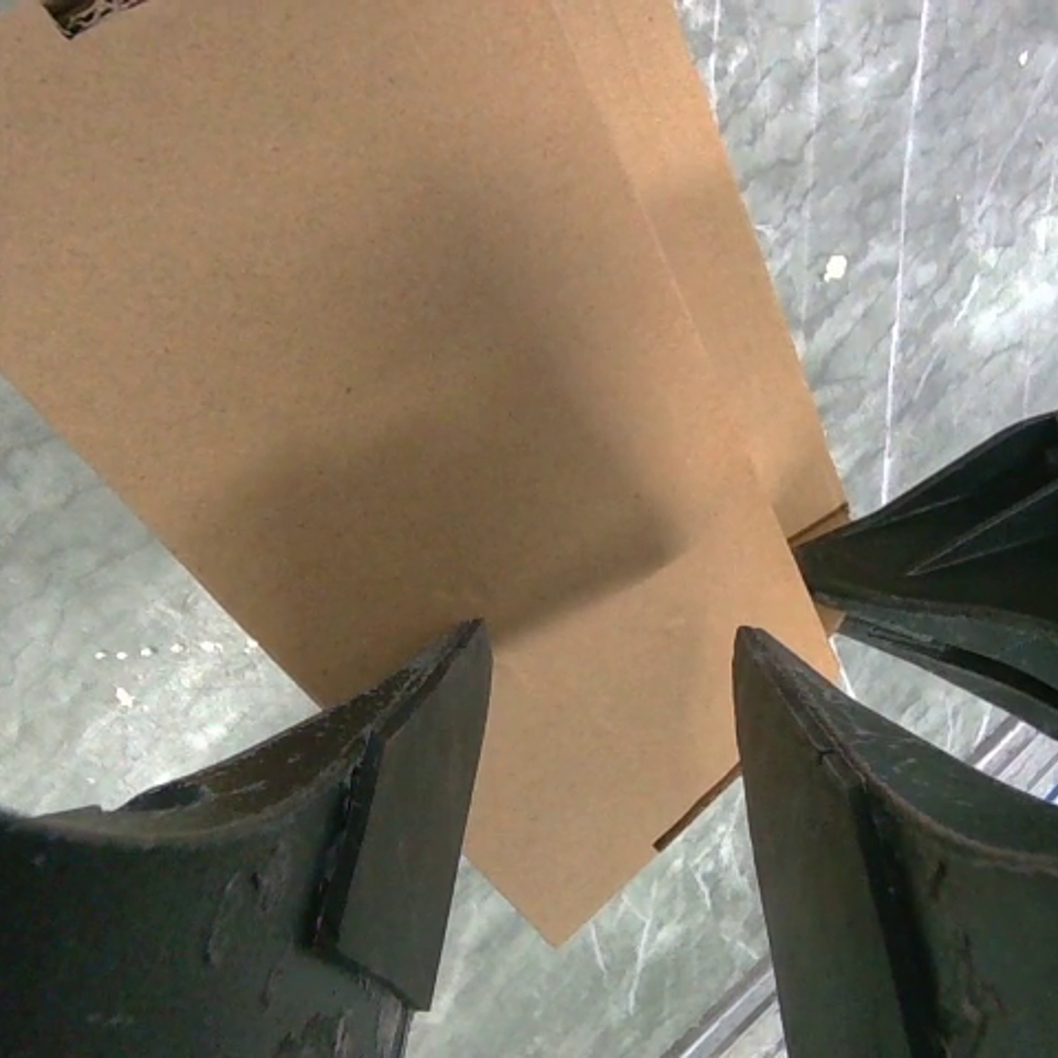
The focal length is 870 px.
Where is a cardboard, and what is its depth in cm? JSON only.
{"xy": [320, 270], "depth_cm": 11.8}
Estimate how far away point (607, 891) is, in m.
0.19
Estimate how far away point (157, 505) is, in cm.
11.6
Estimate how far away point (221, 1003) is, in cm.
6.1
